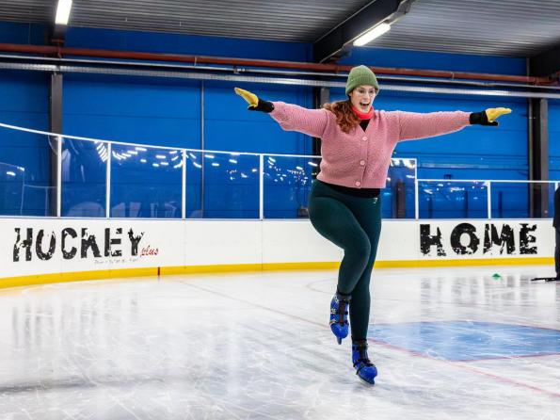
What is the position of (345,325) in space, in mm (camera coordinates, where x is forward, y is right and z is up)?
(3776, 361, -631)

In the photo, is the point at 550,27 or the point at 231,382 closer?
the point at 231,382

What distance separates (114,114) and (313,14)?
18.4 feet

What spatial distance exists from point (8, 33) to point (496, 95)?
13.8 meters

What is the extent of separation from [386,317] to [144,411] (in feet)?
12.8

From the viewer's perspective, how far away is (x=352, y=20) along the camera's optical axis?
16894mm

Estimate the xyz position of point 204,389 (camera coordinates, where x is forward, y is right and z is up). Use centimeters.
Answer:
(365, -40, -95)

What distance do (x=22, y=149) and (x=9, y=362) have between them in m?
6.86

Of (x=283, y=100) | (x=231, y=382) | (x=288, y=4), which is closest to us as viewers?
(x=231, y=382)

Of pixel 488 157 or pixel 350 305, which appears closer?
pixel 350 305

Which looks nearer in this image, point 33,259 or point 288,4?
point 33,259

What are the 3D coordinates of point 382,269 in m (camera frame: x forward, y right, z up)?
(15.80, 2.35, -1.37)

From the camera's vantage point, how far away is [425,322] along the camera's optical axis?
6.36m

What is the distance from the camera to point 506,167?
20635mm

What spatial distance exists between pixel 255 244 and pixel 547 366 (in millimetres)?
11460

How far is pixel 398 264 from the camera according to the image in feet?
55.0

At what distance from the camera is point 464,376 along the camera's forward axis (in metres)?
3.90

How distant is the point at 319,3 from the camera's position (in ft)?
52.6

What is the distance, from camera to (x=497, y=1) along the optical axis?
16.1 m

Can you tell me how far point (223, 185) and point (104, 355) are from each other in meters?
10.2

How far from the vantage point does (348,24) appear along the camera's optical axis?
673 inches

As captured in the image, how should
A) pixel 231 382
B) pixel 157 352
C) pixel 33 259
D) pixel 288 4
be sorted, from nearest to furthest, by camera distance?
1. pixel 231 382
2. pixel 157 352
3. pixel 33 259
4. pixel 288 4

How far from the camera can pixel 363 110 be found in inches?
149
